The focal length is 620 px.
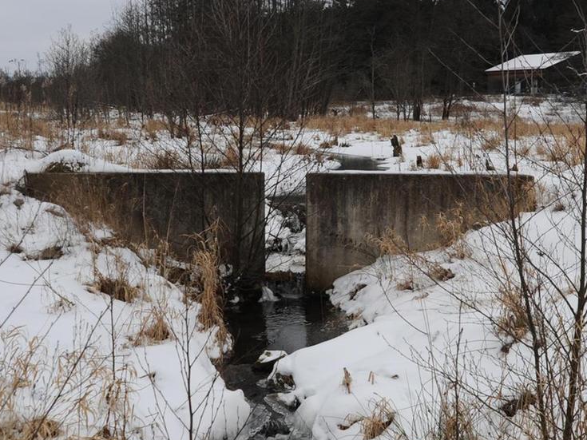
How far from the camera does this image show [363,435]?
13.1 feet

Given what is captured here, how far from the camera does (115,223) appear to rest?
766 cm

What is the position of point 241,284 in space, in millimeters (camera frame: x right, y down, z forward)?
(-608, 780, 7817)

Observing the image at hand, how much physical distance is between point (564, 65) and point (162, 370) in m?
3.61

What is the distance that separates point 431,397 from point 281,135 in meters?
5.76

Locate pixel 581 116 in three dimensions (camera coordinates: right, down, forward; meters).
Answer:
(1.25, -0.45, 2.57)

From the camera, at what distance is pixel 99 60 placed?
87.7 feet

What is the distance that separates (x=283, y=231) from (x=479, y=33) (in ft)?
71.8

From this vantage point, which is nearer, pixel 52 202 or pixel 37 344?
pixel 37 344

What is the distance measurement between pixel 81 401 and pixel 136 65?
20952mm

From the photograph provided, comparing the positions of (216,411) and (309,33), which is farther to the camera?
(309,33)

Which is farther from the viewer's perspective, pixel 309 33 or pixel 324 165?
pixel 309 33

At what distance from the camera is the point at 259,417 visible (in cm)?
484

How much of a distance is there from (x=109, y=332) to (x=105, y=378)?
3.31 feet

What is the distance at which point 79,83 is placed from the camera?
1690 cm

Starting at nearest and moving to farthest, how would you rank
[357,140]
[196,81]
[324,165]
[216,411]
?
[216,411] → [196,81] → [324,165] → [357,140]

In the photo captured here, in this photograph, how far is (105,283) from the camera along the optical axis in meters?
6.34

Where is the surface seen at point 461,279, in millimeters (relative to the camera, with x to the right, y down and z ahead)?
(1655, 582, 6021)

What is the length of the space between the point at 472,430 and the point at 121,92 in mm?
19663

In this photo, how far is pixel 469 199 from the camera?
7.11m

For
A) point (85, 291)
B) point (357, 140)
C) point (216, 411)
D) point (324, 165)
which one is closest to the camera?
point (216, 411)

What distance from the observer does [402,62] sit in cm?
2839

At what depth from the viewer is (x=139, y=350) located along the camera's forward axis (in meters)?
5.23
